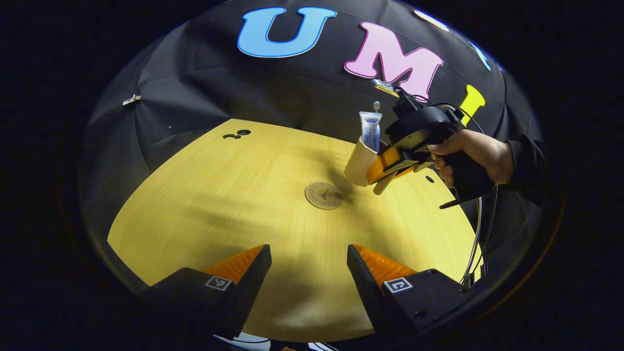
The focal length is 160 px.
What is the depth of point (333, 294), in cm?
18.4
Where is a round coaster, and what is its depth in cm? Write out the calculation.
Location: (323, 195)
Endpoints: (305, 191), (341, 200)
Apparent size = sqrt((341 - 305)^2 + (200 - 191)^2) = 37 px
True size: about 9.2 cm
Depth = focal length * true size / apparent size = 160 * 9.2 / 37 = 39.8 cm
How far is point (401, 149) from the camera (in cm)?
19.9
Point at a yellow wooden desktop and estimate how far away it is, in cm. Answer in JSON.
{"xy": [234, 195], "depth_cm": 30.0}
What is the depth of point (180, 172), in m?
0.293
